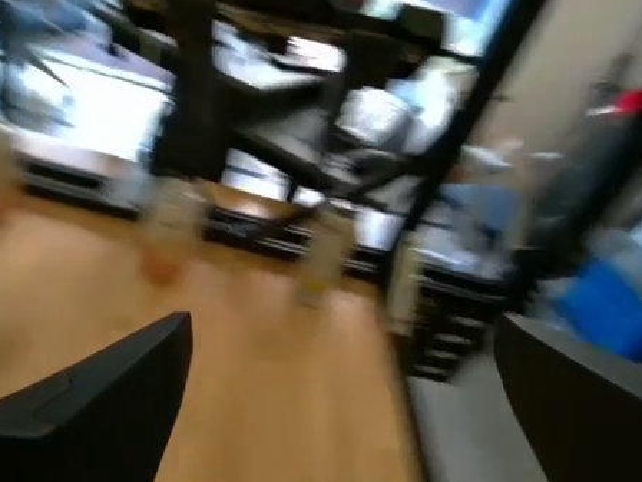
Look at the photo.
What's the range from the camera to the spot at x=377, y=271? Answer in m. The spot at x=377, y=271 sits about 0.757 metres away.
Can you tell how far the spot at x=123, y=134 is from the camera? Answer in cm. 260.2 centimetres, roughly.
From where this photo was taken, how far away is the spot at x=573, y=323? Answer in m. Somewhere near 2.652 metres.
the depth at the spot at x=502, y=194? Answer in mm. Close to 1973 millimetres.
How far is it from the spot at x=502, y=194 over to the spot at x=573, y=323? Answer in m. It's about 1.154 metres.
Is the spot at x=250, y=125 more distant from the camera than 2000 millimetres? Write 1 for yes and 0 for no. 0
